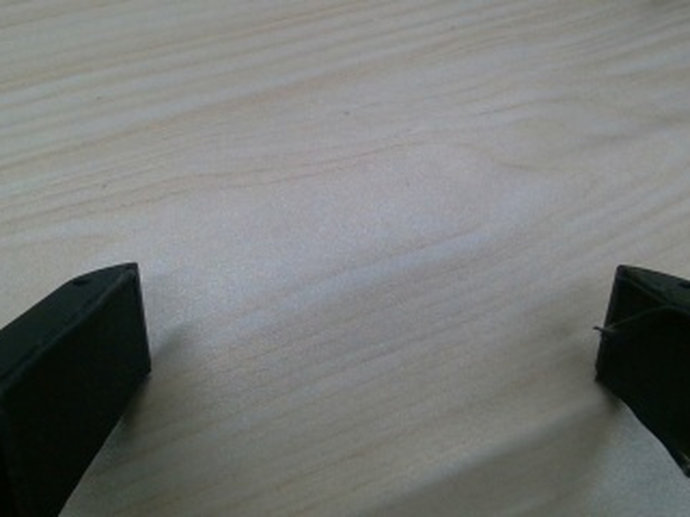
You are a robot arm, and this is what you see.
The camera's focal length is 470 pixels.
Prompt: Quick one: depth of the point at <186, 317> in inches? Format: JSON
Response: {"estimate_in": 4.2}

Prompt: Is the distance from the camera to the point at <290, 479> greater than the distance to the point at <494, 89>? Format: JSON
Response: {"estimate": false}

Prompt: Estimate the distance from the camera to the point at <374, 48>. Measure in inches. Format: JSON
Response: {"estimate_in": 5.7}

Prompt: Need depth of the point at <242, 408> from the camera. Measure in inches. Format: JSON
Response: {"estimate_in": 3.8}

